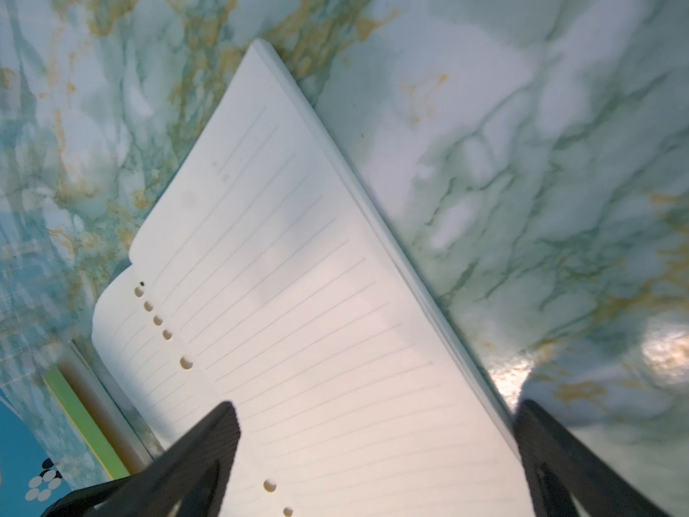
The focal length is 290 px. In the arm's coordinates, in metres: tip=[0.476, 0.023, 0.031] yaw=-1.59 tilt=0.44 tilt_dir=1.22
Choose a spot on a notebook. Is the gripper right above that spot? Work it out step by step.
Notebook: pixel (271, 307)
Spot straight below the gripper: (389, 374)
Error right in the image: about -0.056 m
Error up in the image: about 0.015 m
Image right, in the arm's axes = (cos(yaw), sin(yaw)) = (cos(-1.59), sin(-1.59)) = (-0.019, -1.000)
Image up, in the arm's axes = (-sin(yaw), cos(yaw)) = (1.000, -0.019)
Move = error right * image right + error up * image up = -0.056 * (-0.019, -1.000) + 0.015 * (1.000, -0.019) = (0.016, 0.056) m
Target = tip + move = (0.476, 0.023) + (0.016, 0.056) = (0.492, 0.079) m
Distance to move = sqrt(0.016^2 + 0.056^2) = 0.058 m
Lined up (within 0.02 m)? 0.058 >= 0.02, so no
